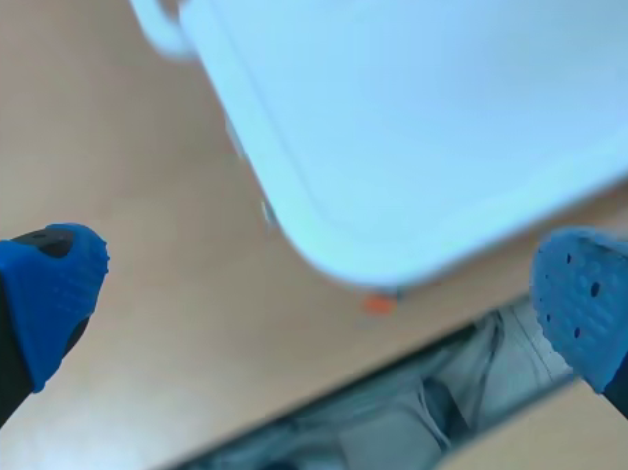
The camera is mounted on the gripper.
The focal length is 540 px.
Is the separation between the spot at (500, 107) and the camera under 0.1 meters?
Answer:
No
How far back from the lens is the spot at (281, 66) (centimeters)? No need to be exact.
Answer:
31 centimeters
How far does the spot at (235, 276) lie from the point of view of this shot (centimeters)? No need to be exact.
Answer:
54 centimeters
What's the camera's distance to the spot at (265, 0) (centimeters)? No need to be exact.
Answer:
32 centimeters
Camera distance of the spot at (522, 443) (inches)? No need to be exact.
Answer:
17 inches
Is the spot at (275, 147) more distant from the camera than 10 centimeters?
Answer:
Yes
